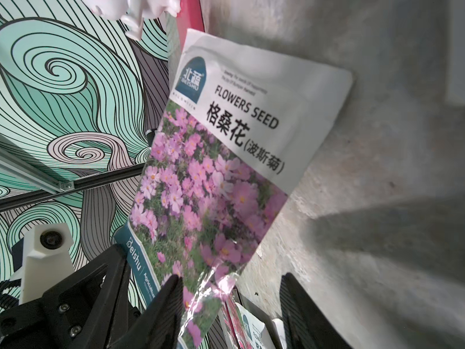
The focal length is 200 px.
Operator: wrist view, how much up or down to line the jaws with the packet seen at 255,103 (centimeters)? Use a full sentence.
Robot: Measured in the wrist cam image, the packet seen at 255,103's vertical distance from the end effector's aim line is 7.4 centimetres up.
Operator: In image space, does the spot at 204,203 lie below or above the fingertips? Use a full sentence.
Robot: In the shot, the spot at 204,203 is above the fingertips.
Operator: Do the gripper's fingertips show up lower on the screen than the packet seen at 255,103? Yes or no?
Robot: Yes.
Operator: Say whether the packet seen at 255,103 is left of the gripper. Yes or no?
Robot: No.
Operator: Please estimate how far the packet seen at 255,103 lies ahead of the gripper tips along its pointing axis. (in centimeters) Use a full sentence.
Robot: Counting only the direction the gripper points, the packet seen at 255,103 is ahead of the jaw tips by 3.1 centimetres.
